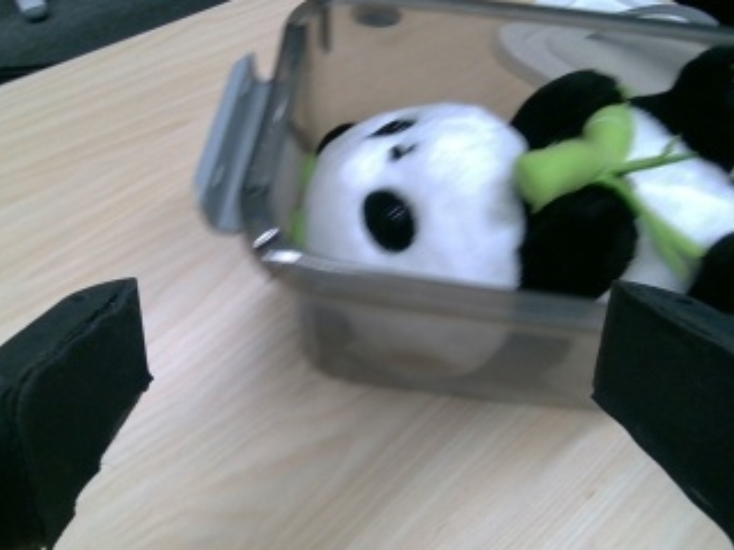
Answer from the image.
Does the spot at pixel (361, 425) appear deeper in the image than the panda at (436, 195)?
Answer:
yep
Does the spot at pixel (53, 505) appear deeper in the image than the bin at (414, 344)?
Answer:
nope
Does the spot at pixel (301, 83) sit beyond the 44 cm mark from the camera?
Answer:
nope
